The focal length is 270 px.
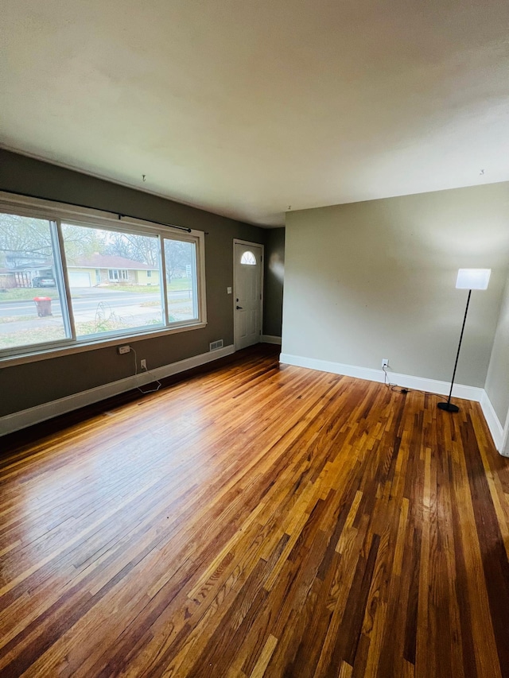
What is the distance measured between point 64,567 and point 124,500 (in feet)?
1.48

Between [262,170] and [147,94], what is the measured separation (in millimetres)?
1324

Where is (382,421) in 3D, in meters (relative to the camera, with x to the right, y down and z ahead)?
(1.36, 0.88, 2.87)

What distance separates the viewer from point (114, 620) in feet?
3.89

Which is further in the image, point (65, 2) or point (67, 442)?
point (67, 442)

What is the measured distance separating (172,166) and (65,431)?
111 inches

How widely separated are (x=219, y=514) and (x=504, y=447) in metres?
2.46

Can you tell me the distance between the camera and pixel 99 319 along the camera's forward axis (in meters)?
3.29

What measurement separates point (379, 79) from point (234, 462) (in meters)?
2.66

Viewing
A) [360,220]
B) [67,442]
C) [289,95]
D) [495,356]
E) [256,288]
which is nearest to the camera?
[289,95]

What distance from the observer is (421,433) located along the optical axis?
2.65m

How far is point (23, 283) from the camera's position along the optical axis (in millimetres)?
2574

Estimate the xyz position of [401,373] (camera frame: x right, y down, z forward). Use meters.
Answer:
(2.04, 0.47, 3.74)

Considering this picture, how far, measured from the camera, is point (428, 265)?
340 centimetres

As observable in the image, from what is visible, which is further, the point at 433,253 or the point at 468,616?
the point at 433,253

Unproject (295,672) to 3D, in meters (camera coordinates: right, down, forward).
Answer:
(0.16, 1.28, 1.03)

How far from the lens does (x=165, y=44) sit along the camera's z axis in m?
1.25

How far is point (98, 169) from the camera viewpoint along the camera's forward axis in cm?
280

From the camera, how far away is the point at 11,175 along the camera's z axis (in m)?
2.39

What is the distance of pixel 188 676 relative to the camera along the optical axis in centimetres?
101

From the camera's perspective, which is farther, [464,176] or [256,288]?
[256,288]

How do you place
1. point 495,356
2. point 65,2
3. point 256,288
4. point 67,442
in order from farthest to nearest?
point 256,288 → point 495,356 → point 67,442 → point 65,2

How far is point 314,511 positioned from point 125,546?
1149 mm
